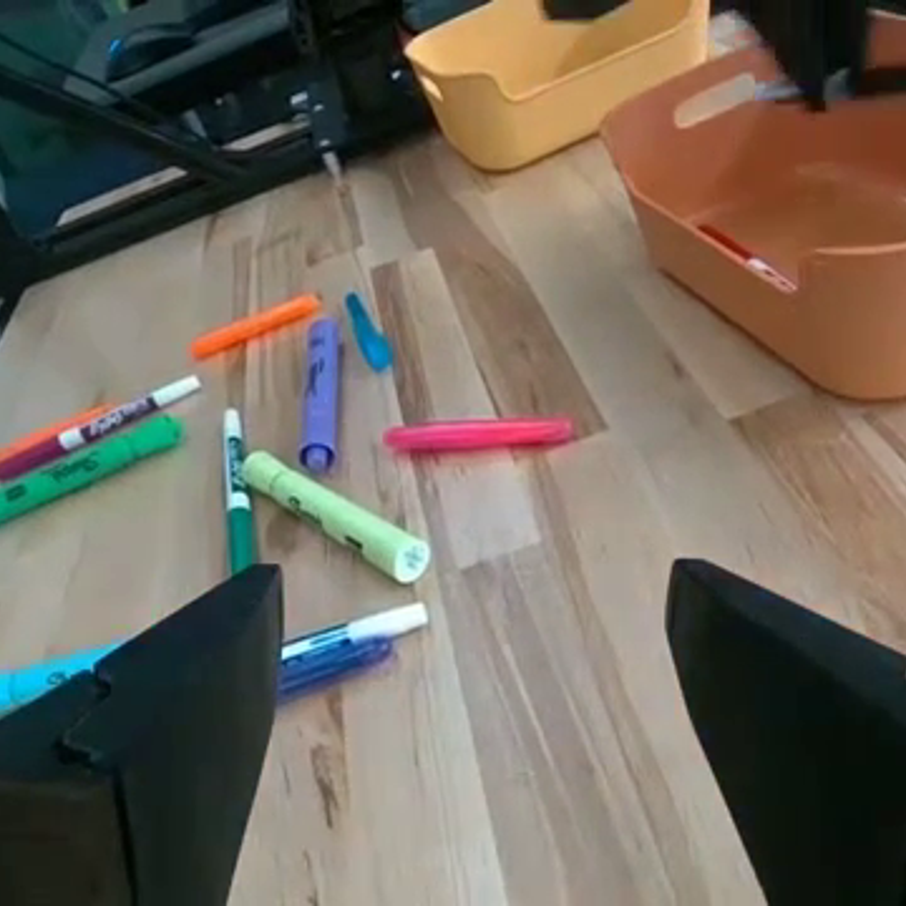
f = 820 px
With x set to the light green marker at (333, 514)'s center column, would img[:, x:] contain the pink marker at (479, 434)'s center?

Yes

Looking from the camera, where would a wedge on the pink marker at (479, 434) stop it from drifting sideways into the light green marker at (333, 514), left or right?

Left

